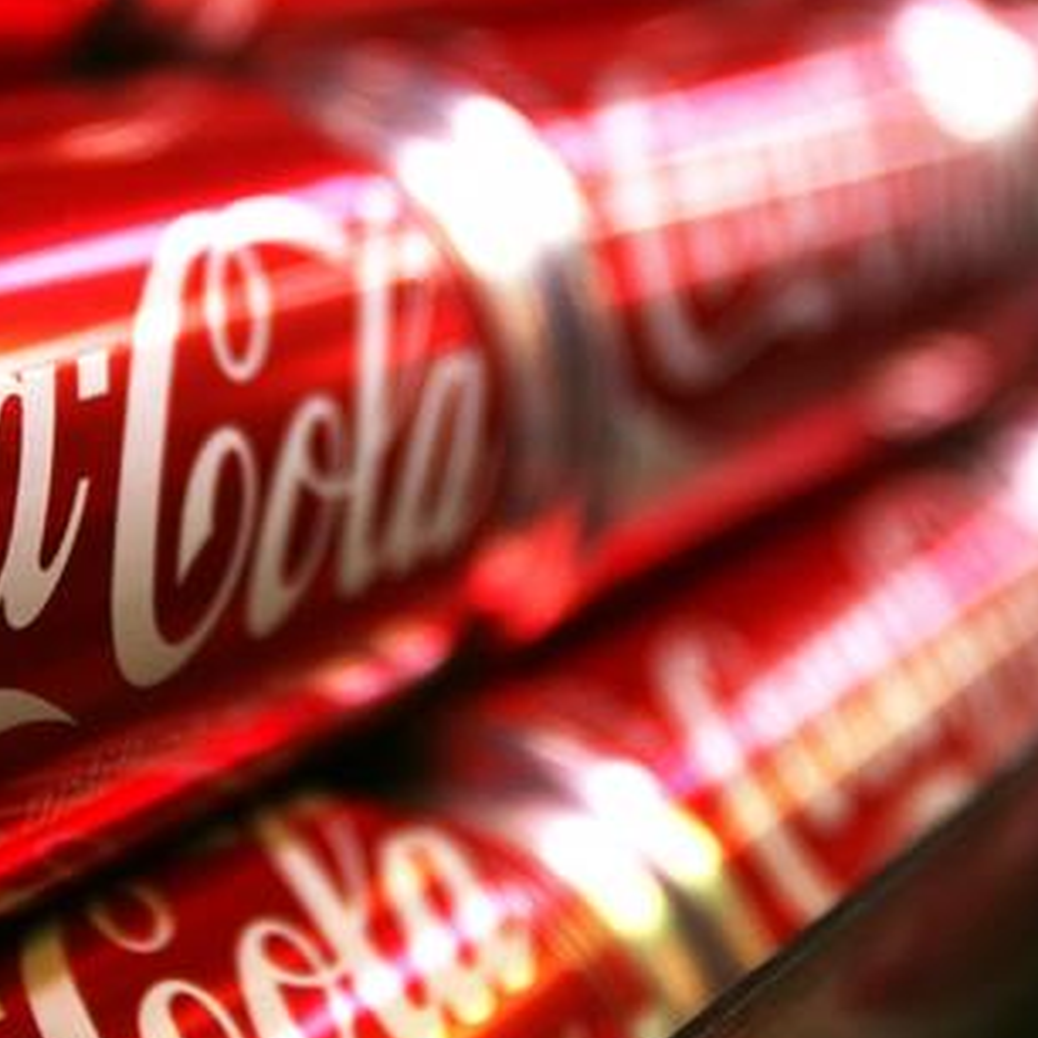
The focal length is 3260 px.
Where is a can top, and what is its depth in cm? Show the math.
Position in the image: (513, 293)
Opposite edges: (418, 55), (574, 598)
Apparent size = √((574 − 418)² + (598 − 55)²) = 565 px
Real size ≈ 5.2 cm
Distance from the camera = focal length × real size / apparent size = 3260 × 5.2 / 565 = 30.0 cm
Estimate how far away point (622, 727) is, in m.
0.309
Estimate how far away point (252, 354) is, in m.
0.266
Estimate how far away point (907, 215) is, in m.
0.352
